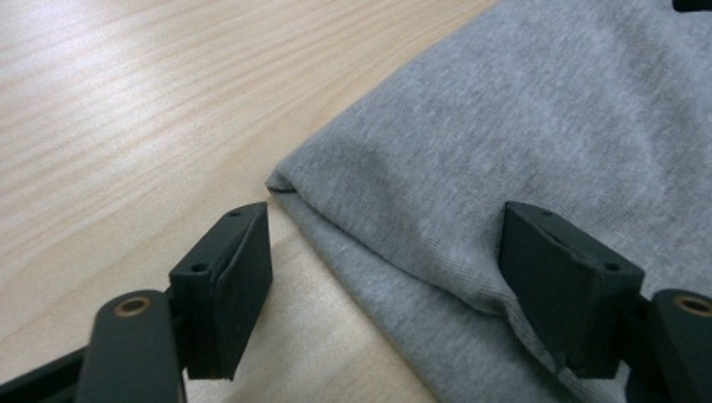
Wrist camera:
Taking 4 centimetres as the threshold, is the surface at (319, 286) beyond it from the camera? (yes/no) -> yes
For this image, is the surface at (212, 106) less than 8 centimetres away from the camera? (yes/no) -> no
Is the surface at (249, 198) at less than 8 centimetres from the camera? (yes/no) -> no
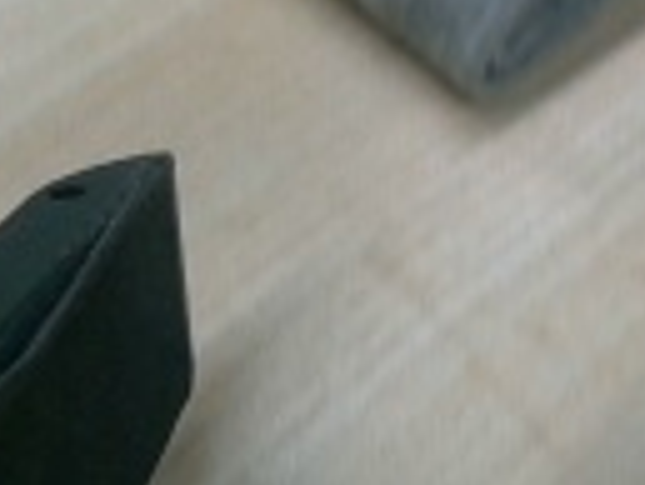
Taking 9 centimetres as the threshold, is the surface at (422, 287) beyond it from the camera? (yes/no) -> yes
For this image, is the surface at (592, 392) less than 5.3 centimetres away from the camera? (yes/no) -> no
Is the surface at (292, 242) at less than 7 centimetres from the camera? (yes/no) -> no
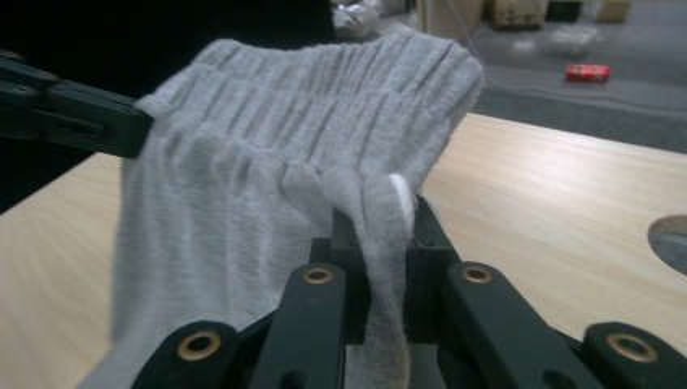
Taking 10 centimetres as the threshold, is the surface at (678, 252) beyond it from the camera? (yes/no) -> yes
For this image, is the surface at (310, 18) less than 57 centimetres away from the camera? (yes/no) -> no
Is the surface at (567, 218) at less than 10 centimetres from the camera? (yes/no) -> no
